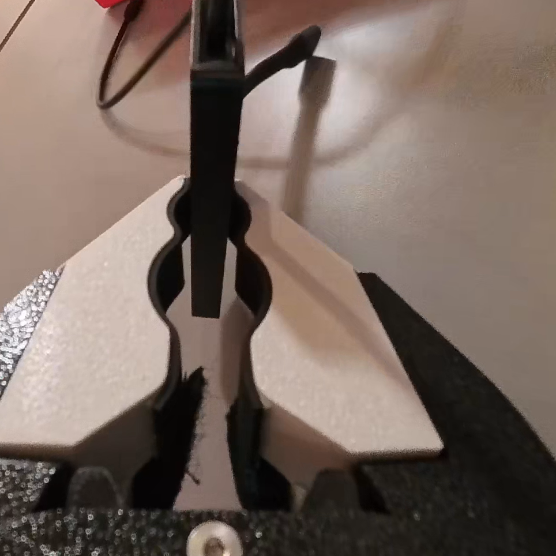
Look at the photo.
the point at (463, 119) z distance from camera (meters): 0.178
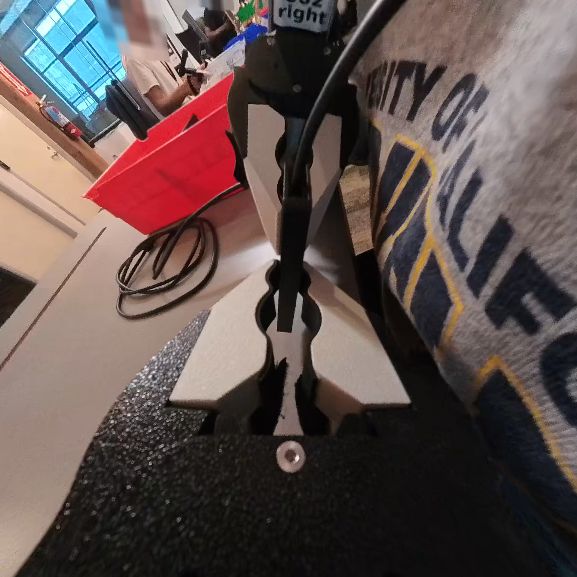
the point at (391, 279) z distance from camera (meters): 0.136
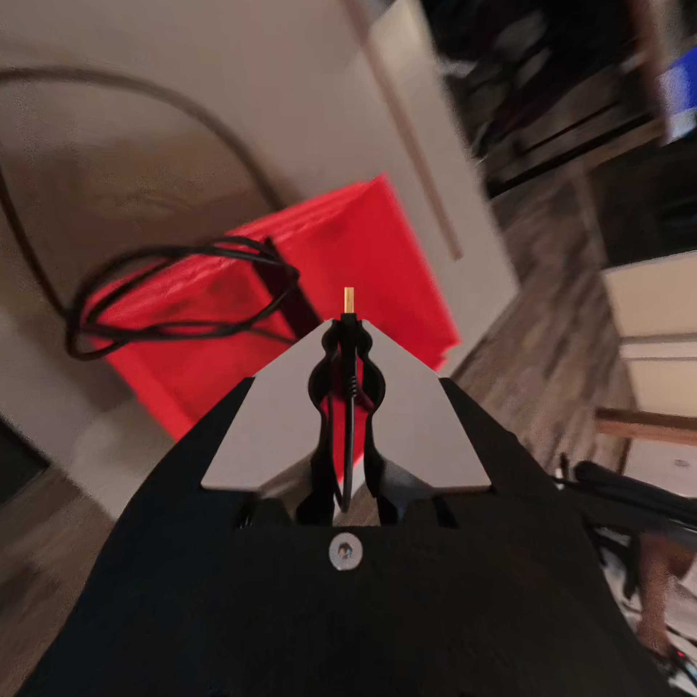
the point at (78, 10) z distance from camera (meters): 0.249
